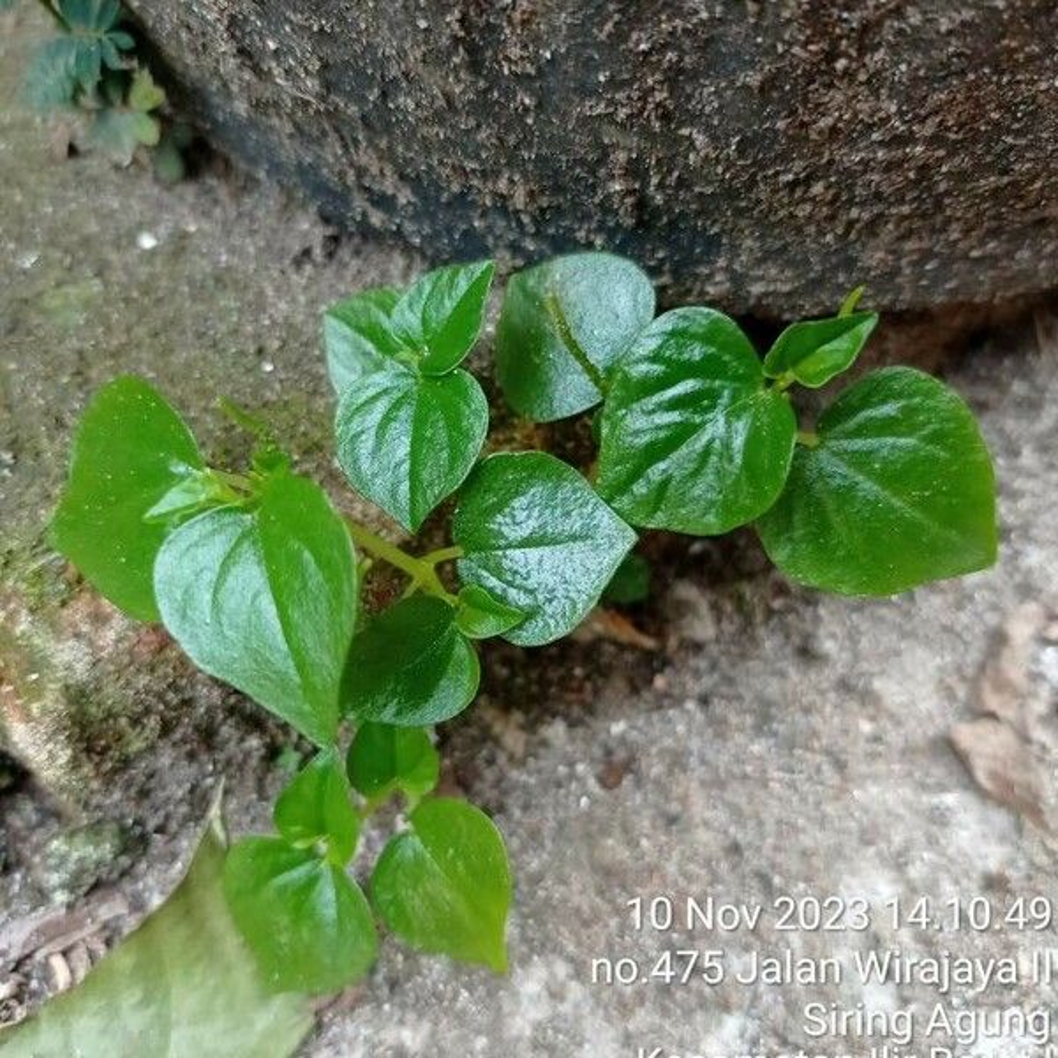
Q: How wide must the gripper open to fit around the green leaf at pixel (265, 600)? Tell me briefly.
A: Around 2.4 centimeters, I'd say.
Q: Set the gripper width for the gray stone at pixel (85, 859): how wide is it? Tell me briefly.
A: Approximately 0.7 centimeters.
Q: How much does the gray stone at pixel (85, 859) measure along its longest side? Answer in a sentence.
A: I make the gray stone at pixel (85, 859) about 1.3 centimeters.
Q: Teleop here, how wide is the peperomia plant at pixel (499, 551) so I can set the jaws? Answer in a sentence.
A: I'd estimate 8.3 centimeters.
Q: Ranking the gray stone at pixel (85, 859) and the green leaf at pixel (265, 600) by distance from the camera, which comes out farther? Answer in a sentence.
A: It would be the gray stone.
